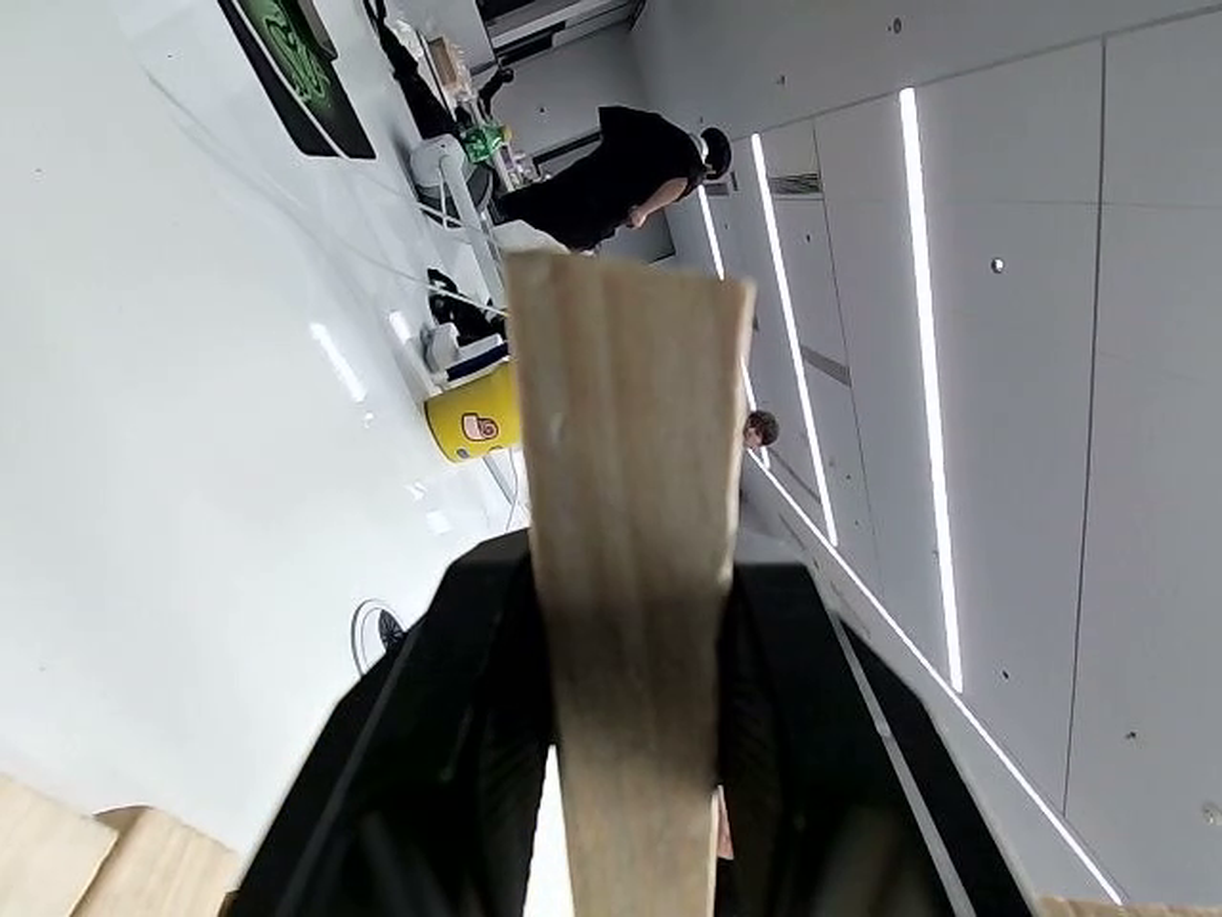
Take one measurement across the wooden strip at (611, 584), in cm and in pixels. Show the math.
Actual size ≈ 2.3 cm
Edges: (537, 584), (728, 584)
Apparent size = 728 - 537 = 191 px
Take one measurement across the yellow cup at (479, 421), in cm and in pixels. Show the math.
Actual size ≈ 6.5 cm
Edges: (466, 382), (488, 449)
Apparent size = sqrt((488 - 466)^2 + (449 - 382)^2) = 71 px
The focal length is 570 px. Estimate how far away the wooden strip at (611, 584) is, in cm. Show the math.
Depth = focal length * actual size / apparent size = 570 * 2.3 / 191 = 6.9 cm
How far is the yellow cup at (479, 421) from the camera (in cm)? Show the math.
Depth = focal length * actual size / apparent size = 570 * 6.5 / 71 = 52.2 cm
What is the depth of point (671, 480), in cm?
6.7
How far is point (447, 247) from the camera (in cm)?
92.8
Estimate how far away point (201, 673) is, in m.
0.198
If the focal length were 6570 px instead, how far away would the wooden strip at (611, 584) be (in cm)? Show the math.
Depth = focal length * actual size / apparent size = 6570 * 2.3 / 191 = 79.1 cm
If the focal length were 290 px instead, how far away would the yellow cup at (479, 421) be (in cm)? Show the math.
Depth = focal length * actual size / apparent size = 290 * 6.5 / 71 = 26.5 cm
